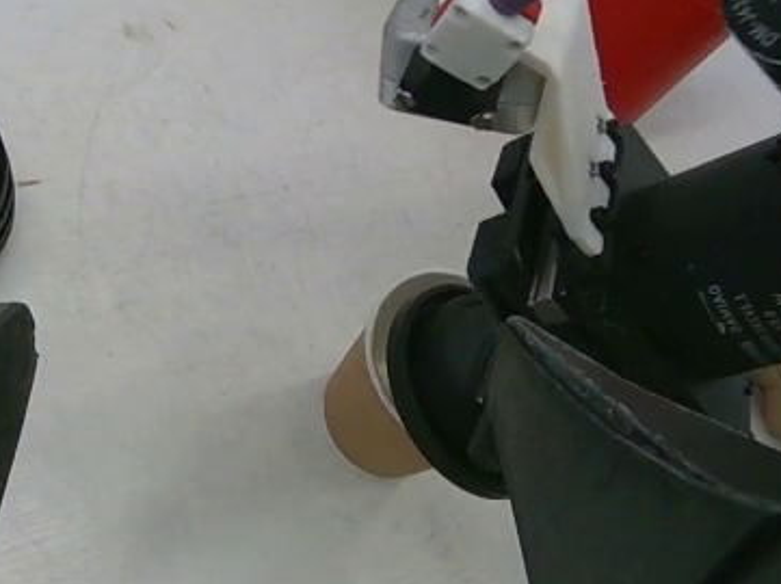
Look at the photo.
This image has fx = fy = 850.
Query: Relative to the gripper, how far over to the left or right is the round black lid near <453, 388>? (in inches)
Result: 2.6in to the right.
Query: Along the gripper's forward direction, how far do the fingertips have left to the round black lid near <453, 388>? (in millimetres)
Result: 75mm.
